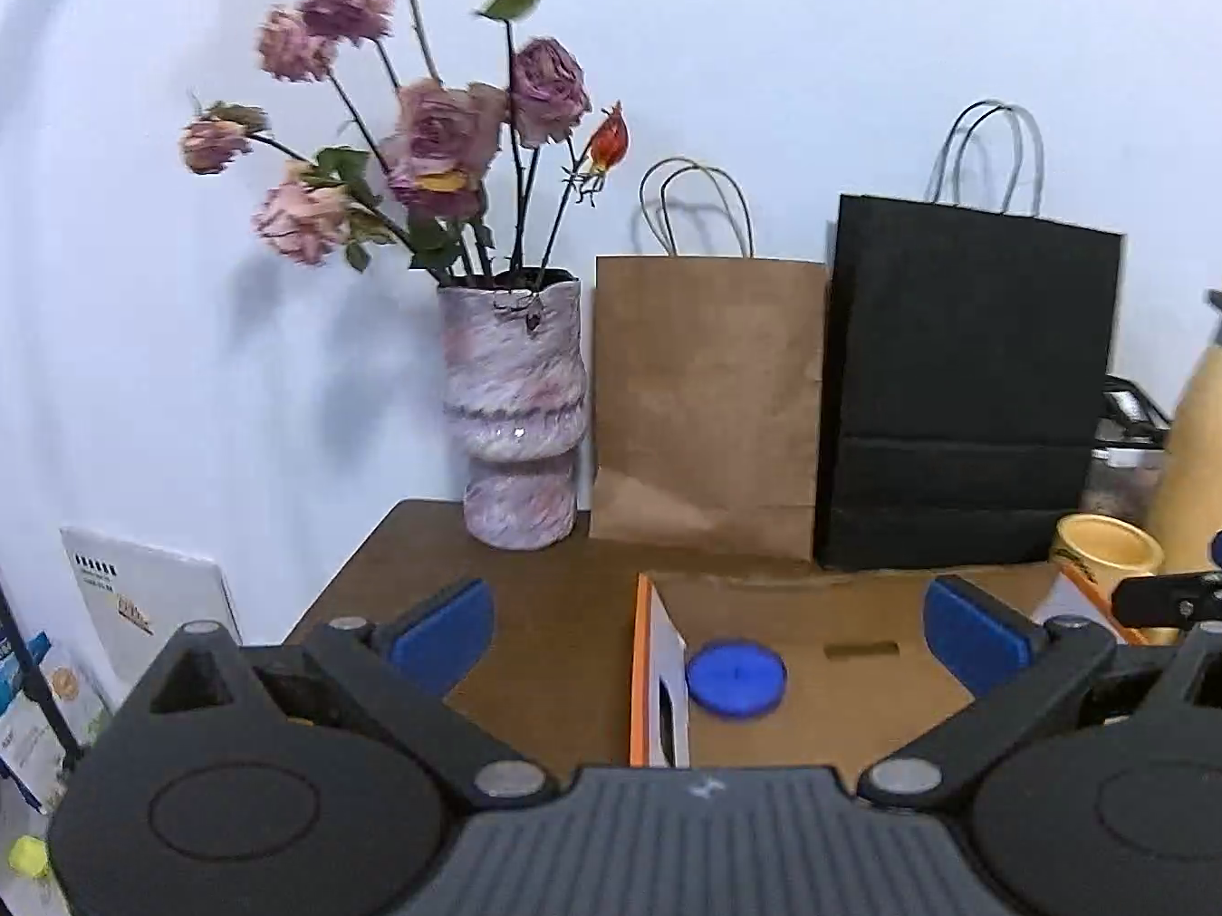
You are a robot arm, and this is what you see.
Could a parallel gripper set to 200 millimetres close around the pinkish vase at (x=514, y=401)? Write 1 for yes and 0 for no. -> 1
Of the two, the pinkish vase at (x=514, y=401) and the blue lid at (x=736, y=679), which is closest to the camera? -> blue lid
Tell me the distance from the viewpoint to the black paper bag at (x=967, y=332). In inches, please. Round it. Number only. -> 21
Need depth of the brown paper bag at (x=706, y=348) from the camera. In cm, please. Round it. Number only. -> 58
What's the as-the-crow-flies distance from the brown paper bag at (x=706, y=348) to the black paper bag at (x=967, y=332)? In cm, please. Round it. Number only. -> 22
